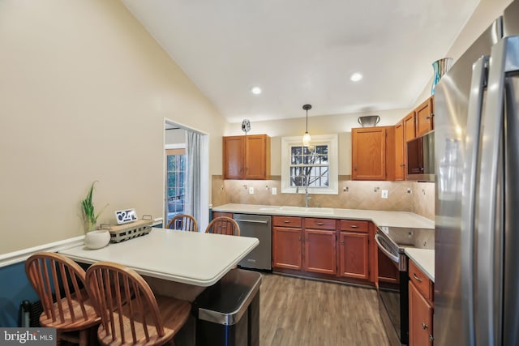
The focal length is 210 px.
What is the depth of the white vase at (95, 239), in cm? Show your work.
Endpoints: (84, 239), (110, 239)
True span: about 19.9 cm
Apparent span = 110 - 84 = 26 px
Distance from the camera = focal length * true span / apparent span = 210 * 19.9 / 26 = 160.7 cm
